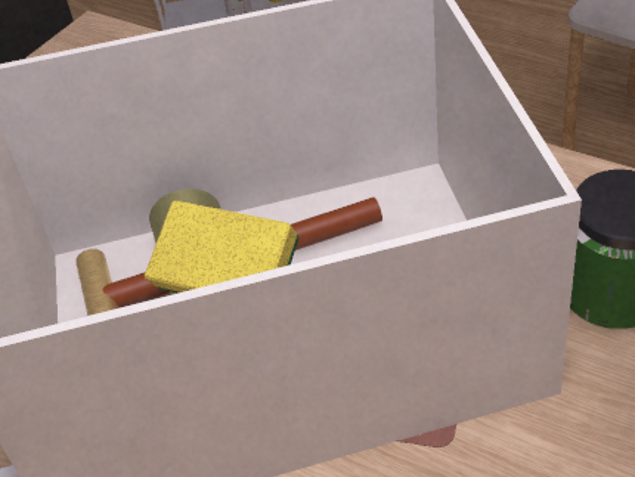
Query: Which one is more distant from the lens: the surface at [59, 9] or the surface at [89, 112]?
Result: The surface at [59, 9].
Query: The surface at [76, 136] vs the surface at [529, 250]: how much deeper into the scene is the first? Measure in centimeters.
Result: By about 21.2cm.
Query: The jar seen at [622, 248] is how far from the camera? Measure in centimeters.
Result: It's 74.1cm away.
